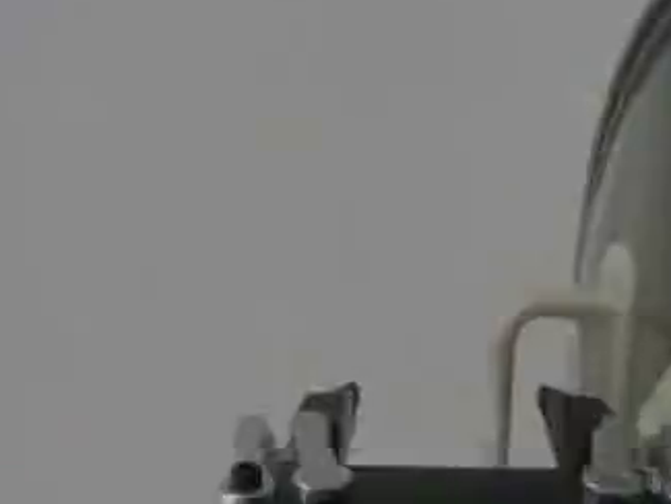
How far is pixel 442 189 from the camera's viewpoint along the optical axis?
560 mm

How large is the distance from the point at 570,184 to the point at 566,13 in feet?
0.471

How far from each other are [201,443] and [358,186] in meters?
0.250

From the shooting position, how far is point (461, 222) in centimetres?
55.9

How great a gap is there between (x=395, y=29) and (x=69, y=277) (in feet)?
1.120

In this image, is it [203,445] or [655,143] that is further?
[203,445]

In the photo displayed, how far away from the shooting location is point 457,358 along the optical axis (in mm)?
559

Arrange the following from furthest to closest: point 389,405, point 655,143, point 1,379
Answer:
point 1,379 → point 389,405 → point 655,143

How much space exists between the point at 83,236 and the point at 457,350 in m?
0.325

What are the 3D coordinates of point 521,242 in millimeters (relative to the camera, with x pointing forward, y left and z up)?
(552, -155, 8)

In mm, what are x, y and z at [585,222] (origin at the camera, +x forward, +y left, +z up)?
(325, -124, 15)

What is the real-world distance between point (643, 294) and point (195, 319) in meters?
0.379

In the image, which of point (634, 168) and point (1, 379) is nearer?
point (634, 168)

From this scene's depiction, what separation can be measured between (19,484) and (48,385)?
0.087 m

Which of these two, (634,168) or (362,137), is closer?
(634,168)

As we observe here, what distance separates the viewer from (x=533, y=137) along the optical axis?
21.63 inches

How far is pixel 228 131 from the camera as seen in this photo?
0.579 metres

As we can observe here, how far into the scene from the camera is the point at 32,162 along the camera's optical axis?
60.0cm

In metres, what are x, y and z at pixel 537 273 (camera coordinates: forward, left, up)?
(0.550, -0.168, -0.018)

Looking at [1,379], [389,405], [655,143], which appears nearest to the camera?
[655,143]

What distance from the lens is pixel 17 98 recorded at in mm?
599

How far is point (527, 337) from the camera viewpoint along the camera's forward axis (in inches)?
21.83

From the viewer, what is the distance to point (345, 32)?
56.7cm
